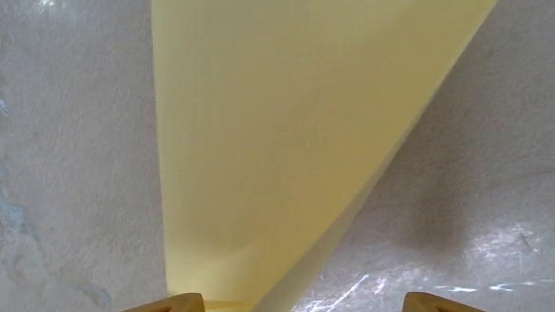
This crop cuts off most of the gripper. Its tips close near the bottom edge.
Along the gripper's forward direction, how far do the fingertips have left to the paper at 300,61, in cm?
3.8

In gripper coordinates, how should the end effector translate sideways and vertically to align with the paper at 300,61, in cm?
0.1 left; 5.4 up

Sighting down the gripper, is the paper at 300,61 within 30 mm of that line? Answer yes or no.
no

